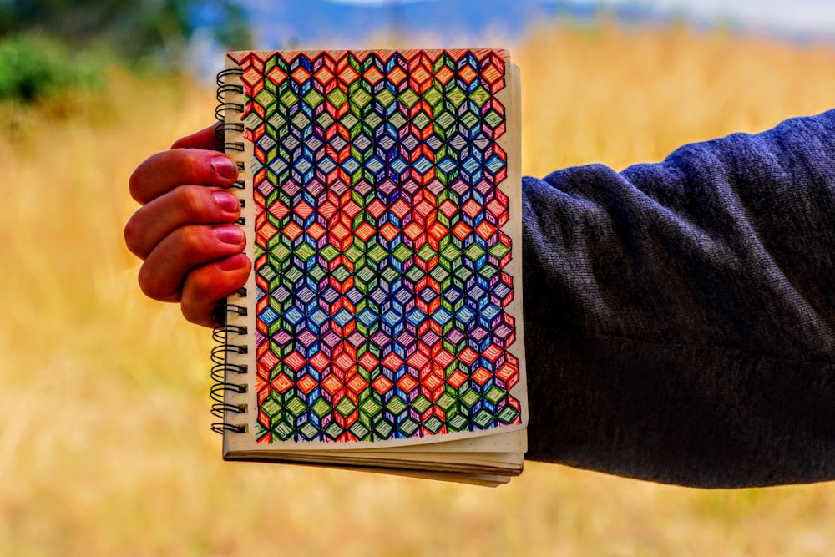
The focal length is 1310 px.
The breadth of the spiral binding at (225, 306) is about 0.014m.
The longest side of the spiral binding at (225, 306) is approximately 0.177m.
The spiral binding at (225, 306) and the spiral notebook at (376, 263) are 0.077m apart.
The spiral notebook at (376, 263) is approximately 0.132m in width.
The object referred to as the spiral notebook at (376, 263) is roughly 0.206m long.
